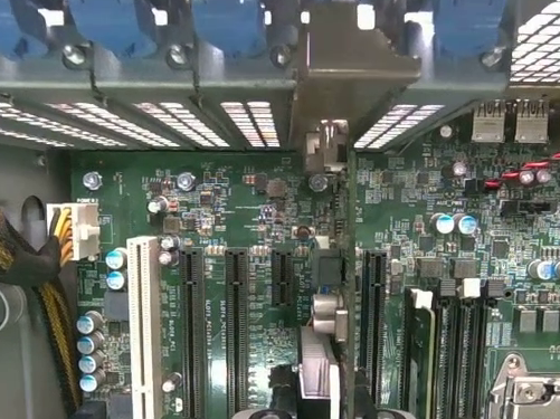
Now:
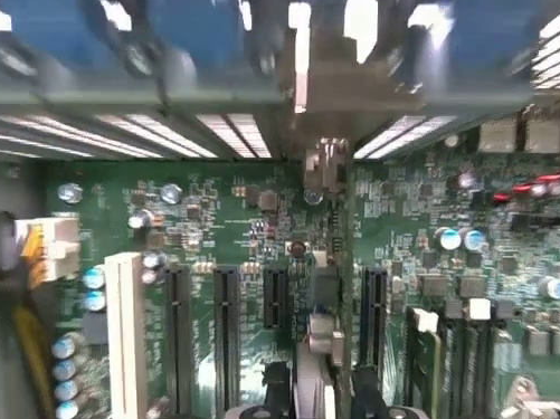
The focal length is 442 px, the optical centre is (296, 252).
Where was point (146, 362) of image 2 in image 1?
[162, 339]
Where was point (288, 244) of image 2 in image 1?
[295, 228]
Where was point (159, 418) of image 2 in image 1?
[173, 395]
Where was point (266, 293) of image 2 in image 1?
[274, 273]
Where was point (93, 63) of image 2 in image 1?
[139, 56]
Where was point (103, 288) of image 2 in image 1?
[123, 269]
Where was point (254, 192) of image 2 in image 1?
[263, 180]
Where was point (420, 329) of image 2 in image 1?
[417, 306]
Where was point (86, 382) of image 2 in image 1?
[106, 357]
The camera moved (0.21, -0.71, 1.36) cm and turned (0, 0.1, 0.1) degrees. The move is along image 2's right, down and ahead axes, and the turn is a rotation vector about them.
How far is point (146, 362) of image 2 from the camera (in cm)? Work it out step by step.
Same point in image 1: (162, 339)
Lens distortion: small
With the camera's turn undone = (162, 339) rotated by (0, -0.1, -0.1) degrees = (161, 339)
Parallax in y = 339 - 362 = -23 px
Pixels from centre = 339 - 252 = 87 px
Depth = (focal length * move down - pixels from centre * move ahead) / parallax = (442 * (-0.71) - 87 * 1.36) / (-23) = (-313.82 - 118.32) / (-23) = -432.14 / (-23) = 18.8 cm
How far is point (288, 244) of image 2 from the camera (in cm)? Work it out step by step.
Same point in image 1: (295, 228)
Lens distortion: small
With the camera's turn undone = (295, 228) rotated by (0, -0.1, -0.1) degrees = (294, 228)
Parallax in y = 228 - 244 = -16 px
Pixels from centre = 228 - 252 = -24 px
Depth = (focal length * move down - pixels from centre * move ahead) / parallax = (442 * (-0.71) - (-24) * 1.36) / (-16) = (-313.82 - (-32.64)) / (-16) = -281.18 / (-16) = 17.6 cm
